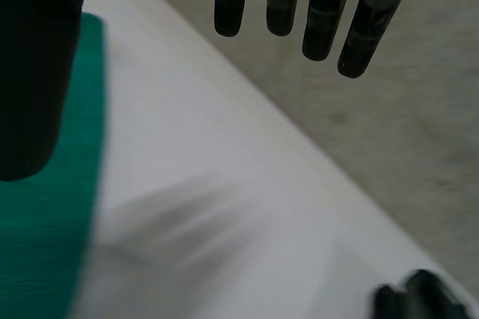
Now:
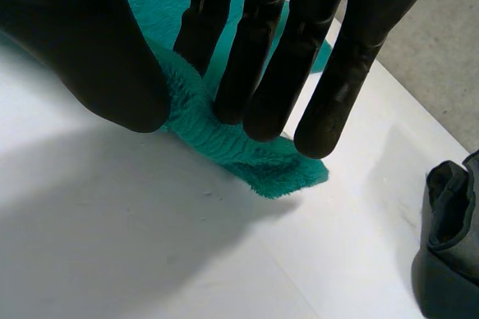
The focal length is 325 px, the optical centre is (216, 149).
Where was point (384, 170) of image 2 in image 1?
[323, 301]
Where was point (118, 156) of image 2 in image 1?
out of view
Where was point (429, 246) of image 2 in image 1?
out of view
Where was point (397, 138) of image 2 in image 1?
[341, 254]
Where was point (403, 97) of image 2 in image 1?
[352, 196]
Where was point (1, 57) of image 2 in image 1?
out of view
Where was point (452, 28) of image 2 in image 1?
[389, 133]
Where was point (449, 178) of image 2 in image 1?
[386, 305]
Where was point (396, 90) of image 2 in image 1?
[346, 190]
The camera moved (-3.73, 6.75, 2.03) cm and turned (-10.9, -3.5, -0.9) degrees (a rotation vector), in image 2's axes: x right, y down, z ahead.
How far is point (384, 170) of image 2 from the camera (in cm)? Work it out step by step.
In image 1: (323, 301)
Lens distortion: small
Corrected for the turn = (323, 301) rotated by (10.9, 3.5, 0.9) degrees = (336, 235)
Parallax in y = 235 − 170 = 65 px
Pixels from centre = 235 − 149 = 86 px
Depth = (focal length × move down − pixels from centre × move ahead) ÷ parallax = (325 × 6.75 − 86 × 2.03) ÷ 65 = (2193.75 − 174.58) ÷ 65 = 2019.17 ÷ 65 = 31.1 cm
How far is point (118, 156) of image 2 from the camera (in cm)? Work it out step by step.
In image 1: out of view, so can't triangulate
Depth by eye ≈ 15.4 cm
